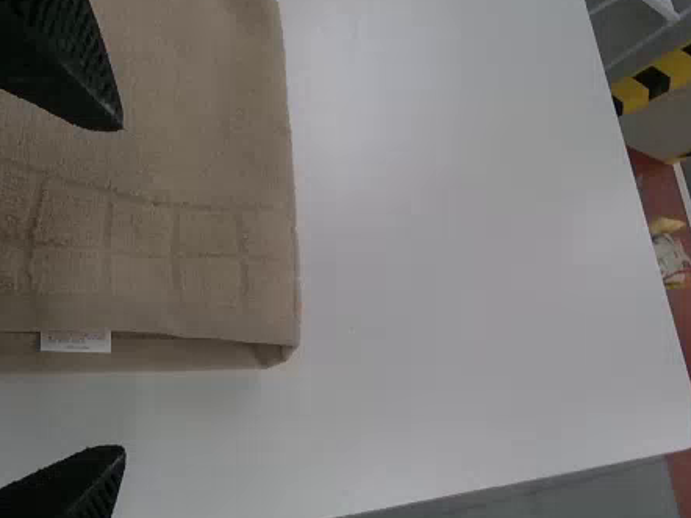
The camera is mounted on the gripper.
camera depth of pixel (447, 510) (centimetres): 138
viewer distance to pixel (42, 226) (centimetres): 25
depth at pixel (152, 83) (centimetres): 31
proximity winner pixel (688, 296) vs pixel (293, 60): pixel (293, 60)
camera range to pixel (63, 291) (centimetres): 25
